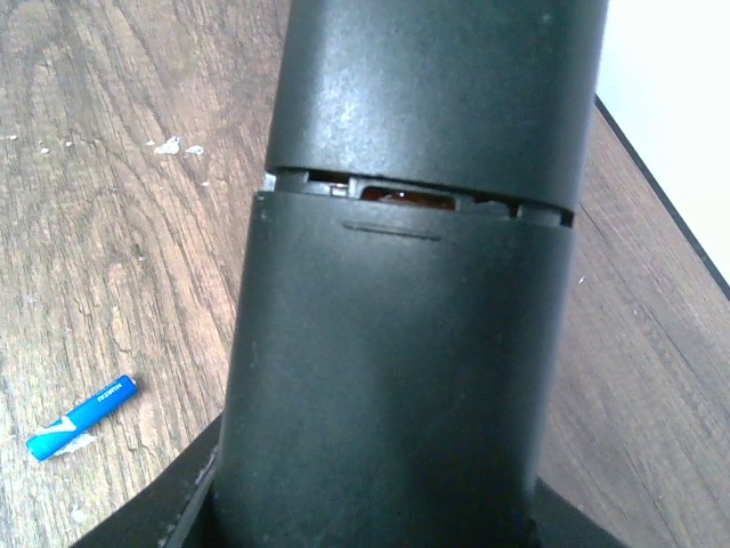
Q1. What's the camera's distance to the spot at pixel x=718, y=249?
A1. 0.383 m.

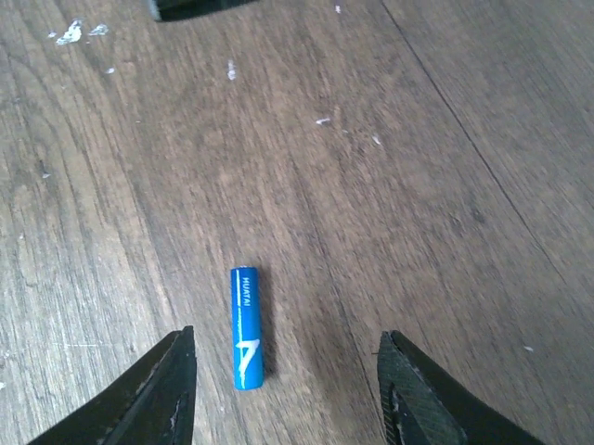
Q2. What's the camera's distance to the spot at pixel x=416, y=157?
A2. 0.148 m.

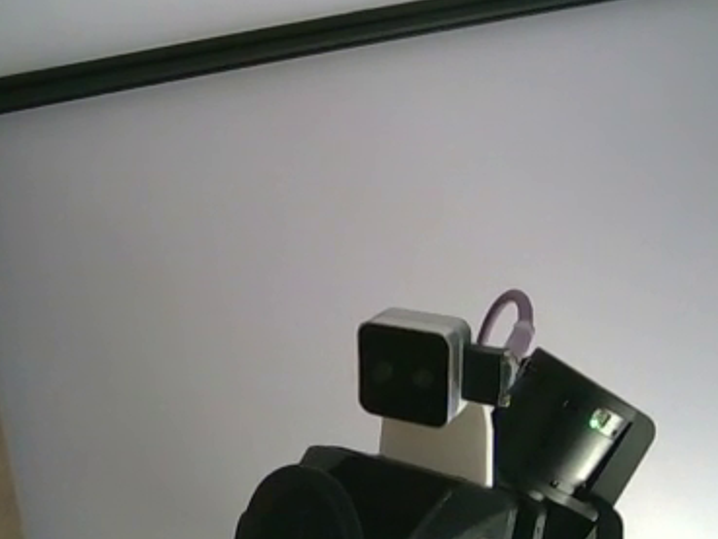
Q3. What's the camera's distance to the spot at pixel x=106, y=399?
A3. 0.781 m.

